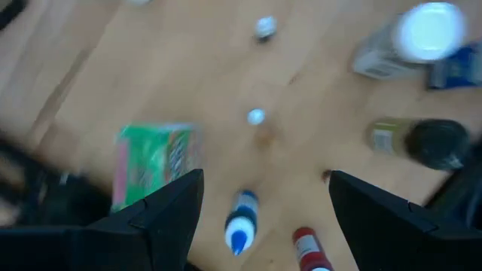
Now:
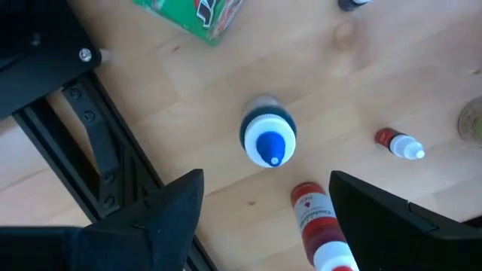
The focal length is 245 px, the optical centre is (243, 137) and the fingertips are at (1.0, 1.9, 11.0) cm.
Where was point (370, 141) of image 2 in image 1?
[321, 182]
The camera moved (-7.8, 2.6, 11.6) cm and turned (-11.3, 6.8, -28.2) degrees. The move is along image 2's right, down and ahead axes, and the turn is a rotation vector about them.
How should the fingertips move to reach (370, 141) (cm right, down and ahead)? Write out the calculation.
In image 1: (321, 182)
Lens distortion: small
Corrected for the turn = (321, 182) rotated by (11.3, -6.8, 28.2) degrees = (272, 157)
Parallax in x = 272 - 370 = -98 px
Pixels from centre = 272 - 243 = 29 px
Depth = (focal length × move right - pixels from centre × move ahead) / parallax = (245 × (-7.8) - 29 × 11.6) / (-98) = (-1911 - 336.4) / (-98) = -2247.4 / (-98) = 22.9 cm
Right of the camera = (x - centre x) × depth / focal length = (370 - 243) × 22.9 / 245 = 11.9 cm
Down from the camera = (y - centre y) × depth / focal length = (141 - 137) × 22.9 / 245 = 0.4 cm
From the fingertips = (right, down, depth) - fingertips = (11.9, 0.4, 22.9) - (1.0, 1.9, 11.0) = (10.9, -1.5, 11.9) cm
If I closed now, would that point be between the fingertips? no
